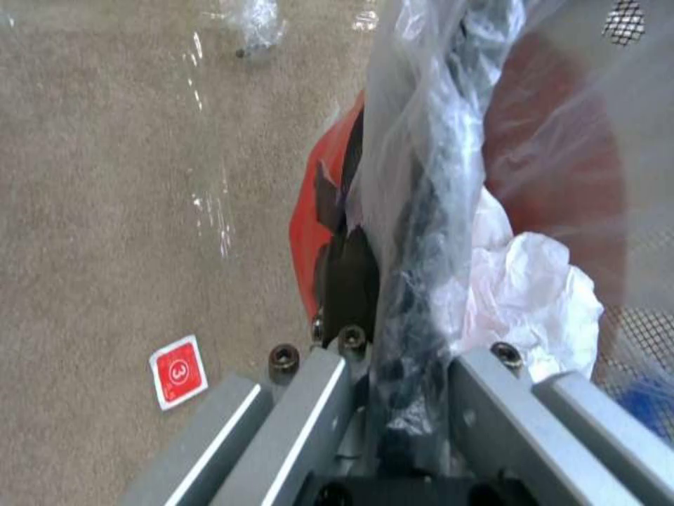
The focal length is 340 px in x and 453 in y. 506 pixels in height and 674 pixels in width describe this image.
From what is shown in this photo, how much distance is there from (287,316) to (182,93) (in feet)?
0.801

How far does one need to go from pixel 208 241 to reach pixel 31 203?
0.576 feet

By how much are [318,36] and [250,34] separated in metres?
0.126

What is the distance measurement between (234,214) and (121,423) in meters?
0.209

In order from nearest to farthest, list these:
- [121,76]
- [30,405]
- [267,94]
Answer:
[30,405], [121,76], [267,94]

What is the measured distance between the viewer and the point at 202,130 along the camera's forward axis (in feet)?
1.386

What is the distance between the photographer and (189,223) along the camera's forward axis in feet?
1.328

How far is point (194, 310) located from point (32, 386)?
15.7cm

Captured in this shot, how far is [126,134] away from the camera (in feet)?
1.284

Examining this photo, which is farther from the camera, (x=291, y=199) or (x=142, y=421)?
(x=291, y=199)

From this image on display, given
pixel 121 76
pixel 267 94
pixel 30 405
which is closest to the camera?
pixel 30 405

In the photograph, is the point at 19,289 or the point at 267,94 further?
the point at 267,94

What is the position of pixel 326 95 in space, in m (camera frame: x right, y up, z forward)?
(-0.013, 0.171, 0.493)

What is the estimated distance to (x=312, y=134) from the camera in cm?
47.9

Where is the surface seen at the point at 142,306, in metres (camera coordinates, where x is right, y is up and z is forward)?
(-0.214, -0.044, 0.378)

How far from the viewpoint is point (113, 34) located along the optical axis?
399mm

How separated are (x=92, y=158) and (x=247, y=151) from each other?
6.69 inches

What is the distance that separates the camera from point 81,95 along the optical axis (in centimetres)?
38.0

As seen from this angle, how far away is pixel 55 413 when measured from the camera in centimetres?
33.9

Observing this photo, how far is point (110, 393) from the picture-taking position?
14.07 inches

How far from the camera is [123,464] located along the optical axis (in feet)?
1.159

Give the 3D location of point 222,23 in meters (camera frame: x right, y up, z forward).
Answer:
(-0.148, 0.226, 0.447)

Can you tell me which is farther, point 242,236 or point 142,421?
point 242,236
